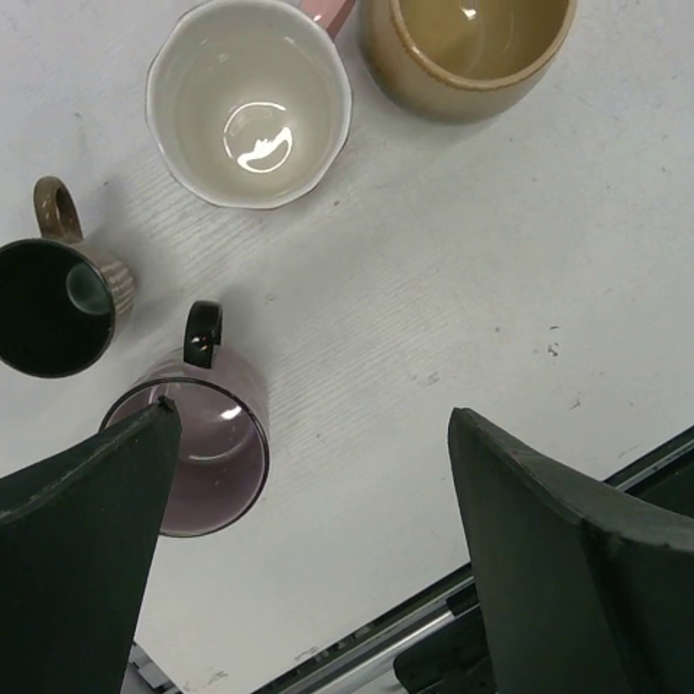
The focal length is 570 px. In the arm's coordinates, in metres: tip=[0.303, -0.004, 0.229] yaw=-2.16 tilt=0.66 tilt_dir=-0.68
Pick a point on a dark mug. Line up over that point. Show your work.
Dark mug: pixel (51, 300)
Spot straight below the gripper: (303, 301)
Gap right in the image ≈ -0.145 m
Gap up in the image ≈ 0.006 m
Image right, in the arm's axes = (cos(yaw), sin(yaw)) = (cos(-2.16), sin(-2.16)) = (-0.556, -0.831)
Image up, in the arm's axes = (-sin(yaw), cos(yaw)) = (0.831, -0.556)
Move = gap right · image right + gap up · image up = -0.145 · (-0.556, -0.831) + 0.006 · (0.831, -0.556) = (0.086, 0.117) m
New position = tip + move = (0.303, -0.004) + (0.086, 0.117) = (0.389, 0.113) m
Distance to move = √(0.086² + 0.117²) = 0.145 m
Already lined up (within 0.02 m)? 0.145 ≥ 0.02, so no
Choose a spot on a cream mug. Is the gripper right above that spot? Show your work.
Cream mug: pixel (232, 54)
Spot straight below the gripper: (303, 301)
Gap right in the image ≈ -0.031 m
Gap up in the image ≈ 0.122 m
Image right, in the arm's axes = (cos(yaw), sin(yaw)) = (cos(-2.16), sin(-2.16)) = (-0.556, -0.831)
Image up, in the arm's axes = (-sin(yaw), cos(yaw)) = (0.831, -0.556)
Move = gap right · image right + gap up · image up = -0.031 · (-0.556, -0.831) + 0.122 · (0.831, -0.556) = (0.119, -0.042) m
New position = tip + move = (0.303, -0.004) + (0.119, -0.042) = (0.422, -0.046) m
Distance to move = √(0.119² + (-0.042)²) = 0.126 m
Lined up (within 0.02 m)? 0.126 ≥ 0.02, so no
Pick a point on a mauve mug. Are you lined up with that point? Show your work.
Mauve mug: pixel (227, 459)
Spot straight below the gripper: (303, 301)
Gap right in the image ≈ -0.050 m
Gap up in the image ≈ -0.100 m
Image right, in the arm's axes = (cos(yaw), sin(yaw)) = (cos(-2.16), sin(-2.16)) = (-0.556, -0.831)
Image up, in the arm's axes = (-sin(yaw), cos(yaw)) = (0.831, -0.556)
Move = gap right · image right + gap up · image up = -0.050 · (-0.556, -0.831) + (-0.100) · (0.831, -0.556) = (-0.055, 0.097) m
New position = tip + move = (0.303, -0.004) + (-0.055, 0.097) = (0.248, 0.093) m
Distance to move = √((-0.055)² + 0.097²) = 0.112 m
Lined up (within 0.02 m)? 0.112 ≥ 0.02, so no
